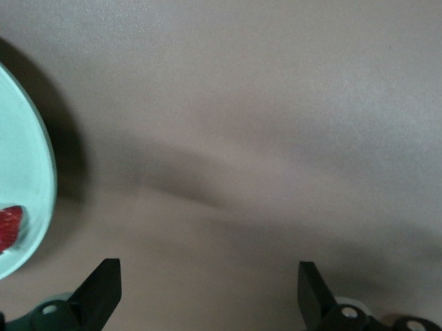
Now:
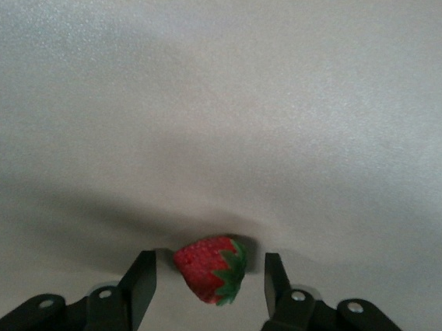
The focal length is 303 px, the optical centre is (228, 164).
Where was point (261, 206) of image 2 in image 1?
[440, 306]
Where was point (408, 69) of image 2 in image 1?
out of view
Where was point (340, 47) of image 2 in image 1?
out of view
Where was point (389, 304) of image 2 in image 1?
out of view
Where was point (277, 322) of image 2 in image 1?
on the gripper
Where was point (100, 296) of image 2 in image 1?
on the gripper
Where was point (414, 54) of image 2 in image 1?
out of view
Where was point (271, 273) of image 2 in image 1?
on the gripper
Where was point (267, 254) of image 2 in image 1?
on the gripper
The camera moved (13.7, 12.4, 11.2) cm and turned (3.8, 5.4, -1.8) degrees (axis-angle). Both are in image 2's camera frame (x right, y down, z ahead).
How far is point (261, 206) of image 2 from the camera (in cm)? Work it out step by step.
Same point in image 1: (440, 306)
Lens distortion: small
Corrected for the turn = (440, 306) rotated by (-3.8, -5.4, 1.8) degrees = (402, 328)
Shift in x = 402 - 261 = 141 px
Pixels from centre = 402 - 228 = 174 px
Depth = (focal length * move right - pixels from centre * move ahead) / shift = (303 * 13.7 - 174 * 11.2) / 141 = (4151.1 - 1948.8) / 141 = 2202.3 / 141 = 15.6 cm
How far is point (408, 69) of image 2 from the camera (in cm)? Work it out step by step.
Same point in image 1: out of view, so can't triangulate
Estimated depth: about 14.4 cm
